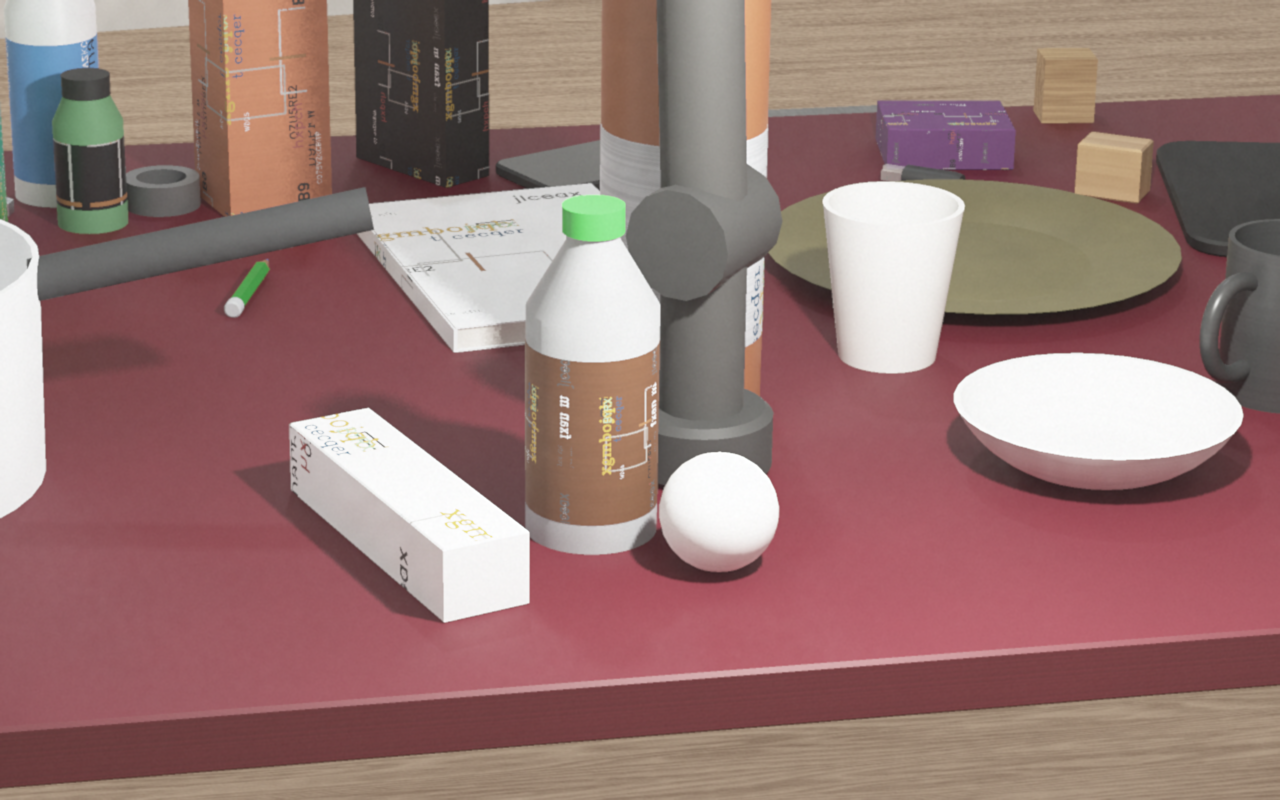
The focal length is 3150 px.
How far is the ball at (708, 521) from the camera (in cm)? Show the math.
True size ≈ 5.6 cm
Edge pixels: (677, 554), (760, 470)
Apparent size = √((760 − 677)² + (554 − 470)²) = 118 px
Distance = focal length × true size / apparent size = 3150 × 5.6 / 118 = 149.5 cm
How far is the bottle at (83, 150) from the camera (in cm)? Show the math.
True size ≈ 4.3 cm
Edge pixels: (54, 152), (124, 149)
Apparent size = √((124 − 54)² + (152 − 149)²) = 70 px
Distance = focal length × true size / apparent size = 3150 × 4.3 / 70 = 193.5 cm
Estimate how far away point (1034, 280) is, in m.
1.890
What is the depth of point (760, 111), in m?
1.636
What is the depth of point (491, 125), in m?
4.773
